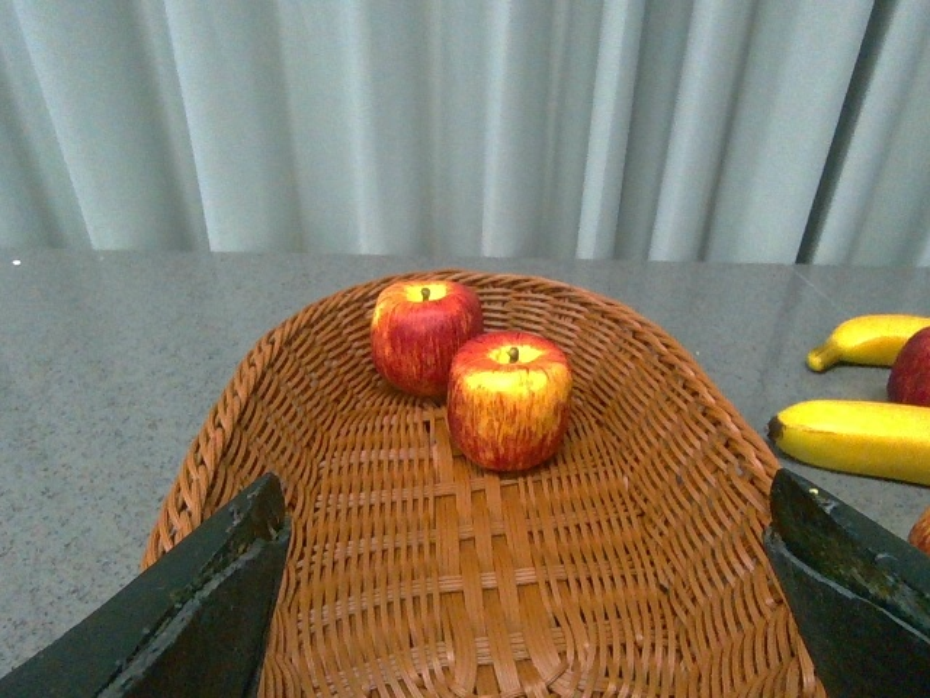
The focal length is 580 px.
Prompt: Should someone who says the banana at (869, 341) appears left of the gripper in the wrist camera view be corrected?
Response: Yes.

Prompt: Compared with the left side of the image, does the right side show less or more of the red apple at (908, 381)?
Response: More.

